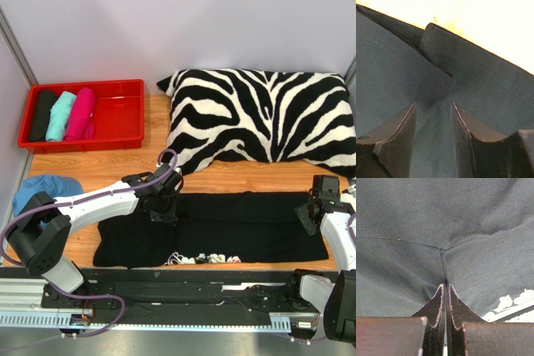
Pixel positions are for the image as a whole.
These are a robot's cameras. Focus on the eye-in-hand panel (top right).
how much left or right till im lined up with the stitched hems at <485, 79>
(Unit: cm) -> right by 5.3 cm
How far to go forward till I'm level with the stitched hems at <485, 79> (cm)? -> 2.7 cm
